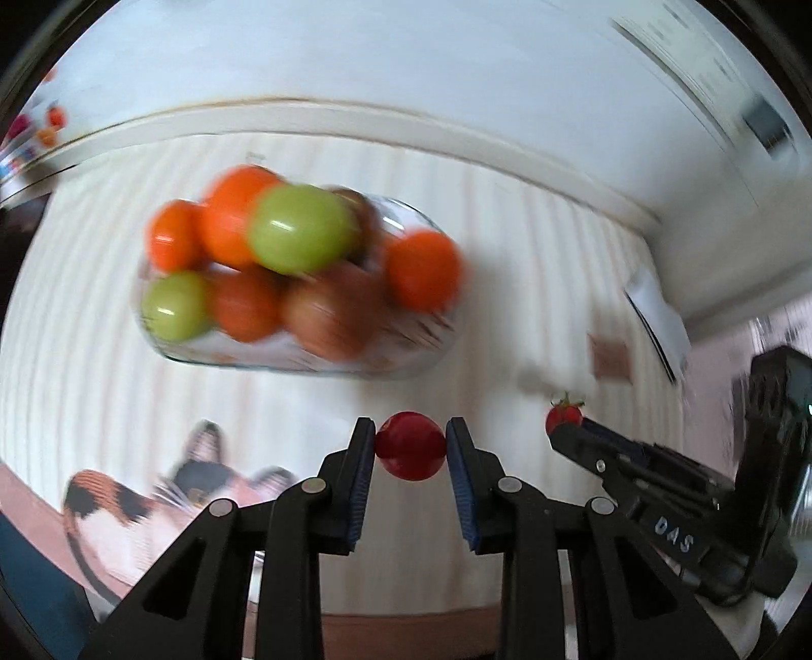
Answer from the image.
width across the smooth red fruit: 2.8 cm.
the white striped tablecloth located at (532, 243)/the smooth red fruit closer to camera: The smooth red fruit.
true distance the white striped tablecloth to the smooth red fruit located at (409, 446): 29.4 cm.
